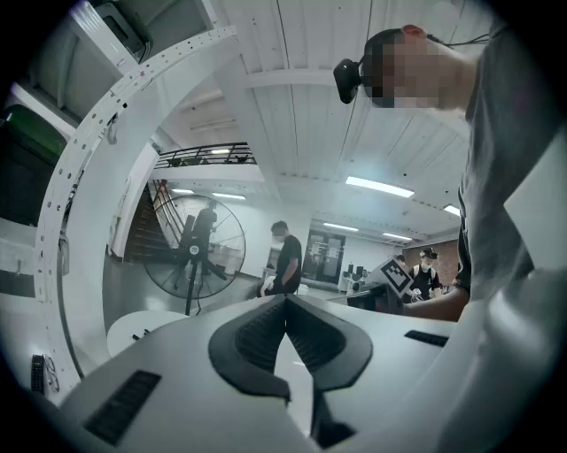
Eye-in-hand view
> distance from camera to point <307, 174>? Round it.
about 9 feet
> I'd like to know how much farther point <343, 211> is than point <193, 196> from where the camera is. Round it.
about 10 feet
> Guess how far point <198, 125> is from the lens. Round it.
about 14 feet
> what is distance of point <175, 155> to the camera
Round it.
about 13 feet
